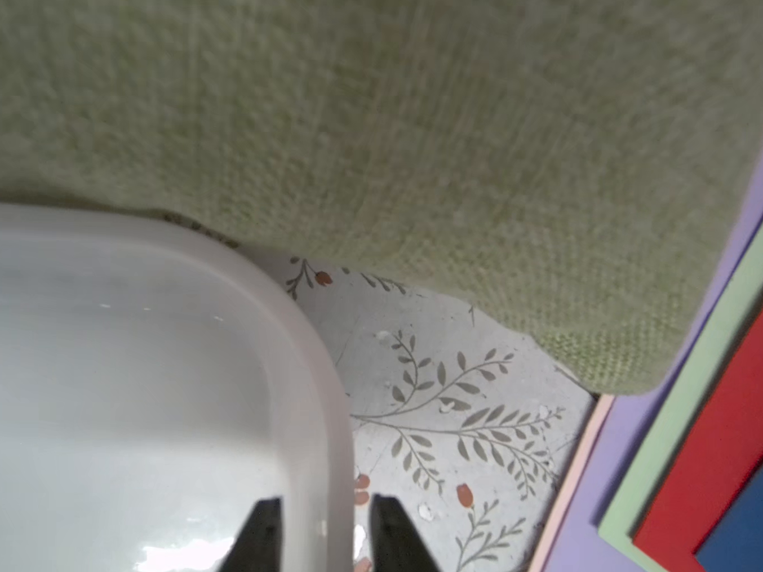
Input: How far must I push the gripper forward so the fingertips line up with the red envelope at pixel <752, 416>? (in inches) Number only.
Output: 2.4
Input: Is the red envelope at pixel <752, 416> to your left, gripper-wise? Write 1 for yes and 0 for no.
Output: 0
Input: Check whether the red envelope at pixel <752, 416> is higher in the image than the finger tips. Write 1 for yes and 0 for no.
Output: 1
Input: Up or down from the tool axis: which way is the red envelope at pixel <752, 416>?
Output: down
